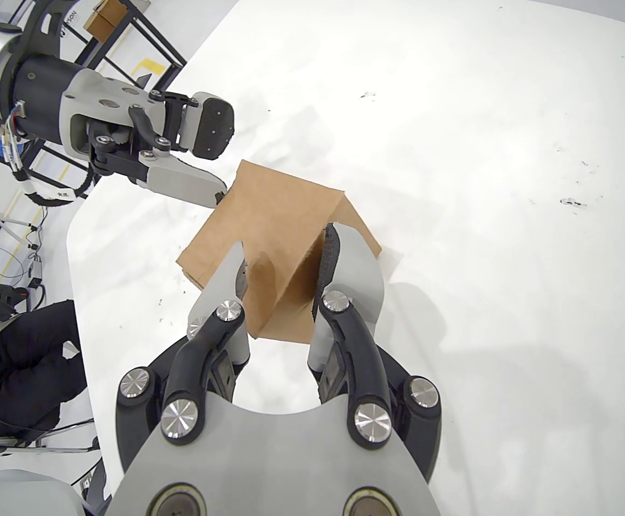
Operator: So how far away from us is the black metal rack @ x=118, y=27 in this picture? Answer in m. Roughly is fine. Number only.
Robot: 0.82
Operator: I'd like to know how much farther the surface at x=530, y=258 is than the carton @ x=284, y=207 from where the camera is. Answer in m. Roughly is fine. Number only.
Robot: 0.03
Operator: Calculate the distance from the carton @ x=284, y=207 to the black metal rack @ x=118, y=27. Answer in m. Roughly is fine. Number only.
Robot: 1.31
